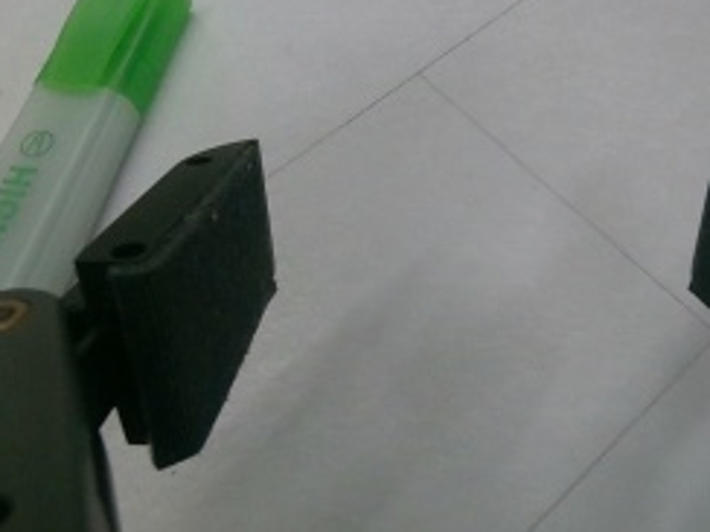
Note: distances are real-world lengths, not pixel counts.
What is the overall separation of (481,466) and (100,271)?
0.07m

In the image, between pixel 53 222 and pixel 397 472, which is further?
pixel 53 222

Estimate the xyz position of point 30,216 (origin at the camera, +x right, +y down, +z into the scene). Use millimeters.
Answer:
(-65, -10, 139)

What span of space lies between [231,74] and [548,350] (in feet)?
0.34

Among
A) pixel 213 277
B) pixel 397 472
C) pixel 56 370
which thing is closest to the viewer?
pixel 56 370

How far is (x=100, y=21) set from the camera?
0.522 ft

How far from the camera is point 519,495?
114 millimetres

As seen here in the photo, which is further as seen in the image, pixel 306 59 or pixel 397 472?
pixel 306 59

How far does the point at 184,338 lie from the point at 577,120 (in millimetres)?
107

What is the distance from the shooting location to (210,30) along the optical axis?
17.3 cm

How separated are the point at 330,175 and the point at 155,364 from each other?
0.259 ft

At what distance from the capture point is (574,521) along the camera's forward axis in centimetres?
11.0

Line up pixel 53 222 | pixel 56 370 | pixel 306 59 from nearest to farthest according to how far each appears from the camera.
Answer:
pixel 56 370 < pixel 53 222 < pixel 306 59

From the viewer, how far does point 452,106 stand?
0.15 m

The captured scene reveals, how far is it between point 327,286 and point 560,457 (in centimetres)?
5.8

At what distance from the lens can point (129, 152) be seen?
0.521 feet

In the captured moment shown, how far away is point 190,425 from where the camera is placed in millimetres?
83

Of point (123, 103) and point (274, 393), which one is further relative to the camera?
point (123, 103)

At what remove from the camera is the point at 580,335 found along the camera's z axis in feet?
0.41

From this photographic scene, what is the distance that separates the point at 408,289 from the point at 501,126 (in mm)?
47

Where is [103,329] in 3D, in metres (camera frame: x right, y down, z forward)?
(-0.029, 0.007, 0.079)

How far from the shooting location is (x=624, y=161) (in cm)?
13.8

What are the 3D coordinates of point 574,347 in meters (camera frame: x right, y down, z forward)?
(0.044, 0.016, 0.123)
